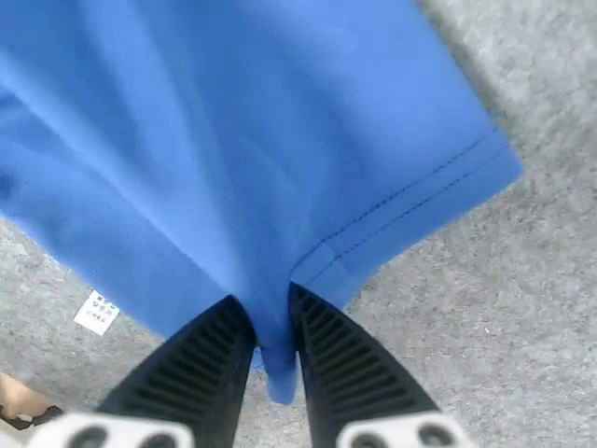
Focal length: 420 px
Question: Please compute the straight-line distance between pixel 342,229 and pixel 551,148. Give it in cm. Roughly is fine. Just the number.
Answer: 9

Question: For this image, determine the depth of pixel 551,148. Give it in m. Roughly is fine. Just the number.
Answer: 0.16

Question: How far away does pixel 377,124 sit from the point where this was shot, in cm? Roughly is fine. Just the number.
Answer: 15

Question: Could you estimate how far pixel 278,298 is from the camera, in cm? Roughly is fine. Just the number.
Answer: 13

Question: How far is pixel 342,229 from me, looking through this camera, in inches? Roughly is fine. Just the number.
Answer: 6

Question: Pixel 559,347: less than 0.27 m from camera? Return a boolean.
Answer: true

